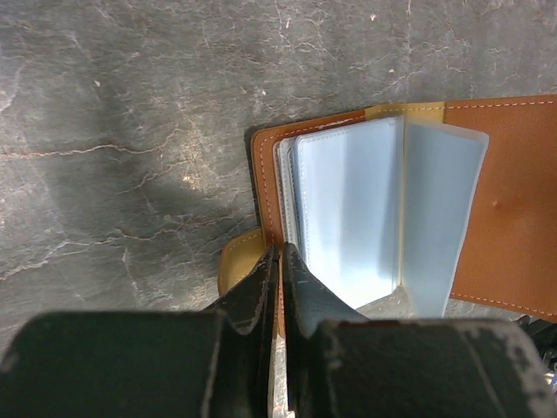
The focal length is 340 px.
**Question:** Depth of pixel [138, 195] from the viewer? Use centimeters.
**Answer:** About 12.2 cm

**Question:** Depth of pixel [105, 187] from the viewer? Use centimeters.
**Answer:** About 11.6 cm

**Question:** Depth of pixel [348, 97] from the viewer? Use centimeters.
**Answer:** About 15.5 cm

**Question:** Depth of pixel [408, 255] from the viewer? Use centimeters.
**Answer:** About 18.1 cm

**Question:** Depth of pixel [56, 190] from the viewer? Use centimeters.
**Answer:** About 10.9 cm

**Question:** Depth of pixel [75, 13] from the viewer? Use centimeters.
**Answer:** About 10.0 cm

